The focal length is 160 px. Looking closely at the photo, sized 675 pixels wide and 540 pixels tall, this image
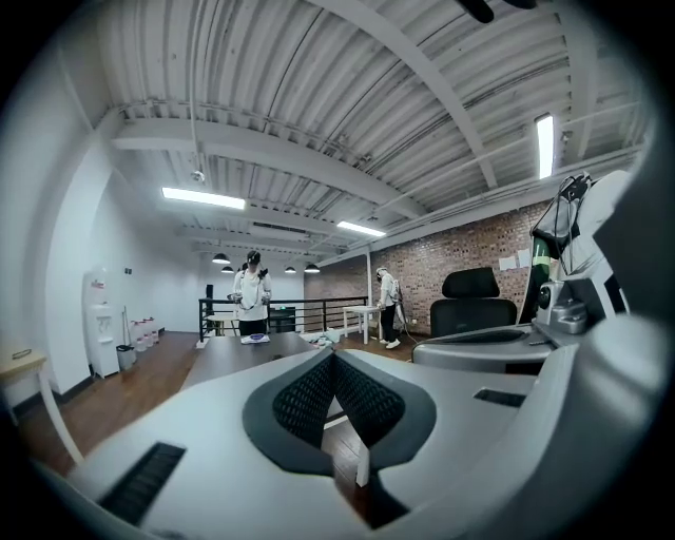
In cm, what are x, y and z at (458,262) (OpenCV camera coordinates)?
(260.6, -3.5, 278.9)

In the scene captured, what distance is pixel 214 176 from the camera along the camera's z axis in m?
2.099

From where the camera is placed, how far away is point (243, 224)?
13.337 ft

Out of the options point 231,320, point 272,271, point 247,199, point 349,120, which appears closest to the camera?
point 349,120

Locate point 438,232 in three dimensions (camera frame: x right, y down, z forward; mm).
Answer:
(2403, -713, 3189)

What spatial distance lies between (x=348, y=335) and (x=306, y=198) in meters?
3.423

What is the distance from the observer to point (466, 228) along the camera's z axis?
2.647 metres

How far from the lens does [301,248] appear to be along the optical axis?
5.548m

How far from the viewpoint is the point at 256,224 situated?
3597 millimetres

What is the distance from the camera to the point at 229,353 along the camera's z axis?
86.0 centimetres

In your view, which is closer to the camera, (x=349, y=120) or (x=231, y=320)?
(x=349, y=120)

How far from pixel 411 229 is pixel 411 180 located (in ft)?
5.100

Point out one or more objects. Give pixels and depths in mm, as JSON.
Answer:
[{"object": "person", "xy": [251, 299], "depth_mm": 1808}]

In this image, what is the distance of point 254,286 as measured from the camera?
1855 millimetres

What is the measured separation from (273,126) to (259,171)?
0.876m

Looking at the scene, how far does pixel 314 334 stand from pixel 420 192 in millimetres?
3965

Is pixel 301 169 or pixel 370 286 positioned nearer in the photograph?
pixel 301 169

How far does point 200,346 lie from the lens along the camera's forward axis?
2.422 m
